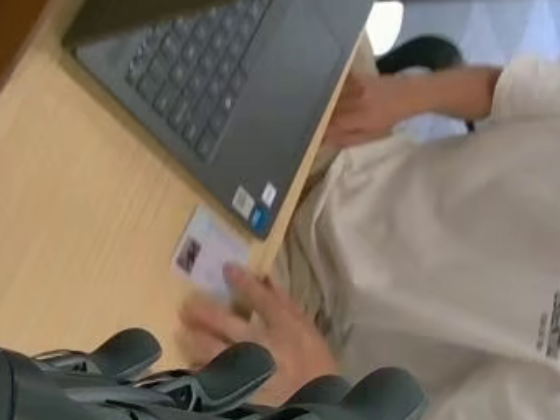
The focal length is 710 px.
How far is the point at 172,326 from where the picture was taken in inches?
22.22

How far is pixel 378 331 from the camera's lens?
93.5 centimetres

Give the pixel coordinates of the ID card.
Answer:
(205, 259)

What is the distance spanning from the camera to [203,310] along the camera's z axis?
0.588 m

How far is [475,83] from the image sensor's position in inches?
37.83

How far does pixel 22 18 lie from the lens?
27.3 cm

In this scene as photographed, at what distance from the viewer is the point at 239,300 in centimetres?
62.0
